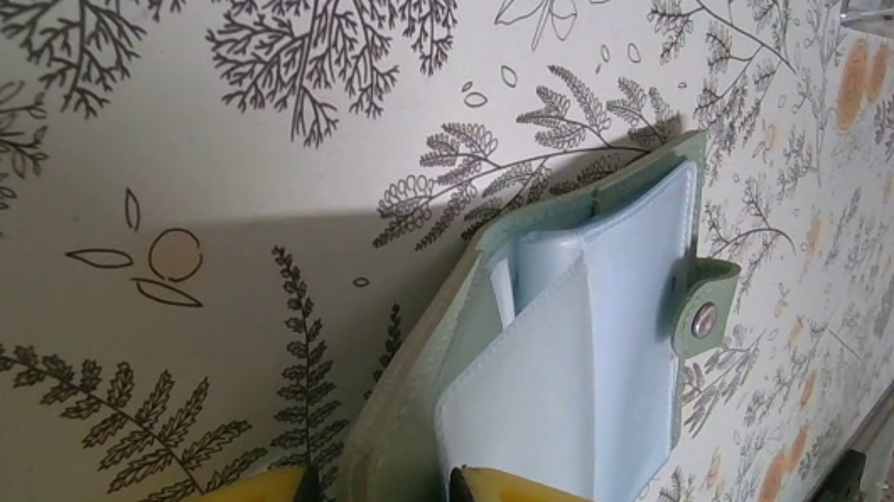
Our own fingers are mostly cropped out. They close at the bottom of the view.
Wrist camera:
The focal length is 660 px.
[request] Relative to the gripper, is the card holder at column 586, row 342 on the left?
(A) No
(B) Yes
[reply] A
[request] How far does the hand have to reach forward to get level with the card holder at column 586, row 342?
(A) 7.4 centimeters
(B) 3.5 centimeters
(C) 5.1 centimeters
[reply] C
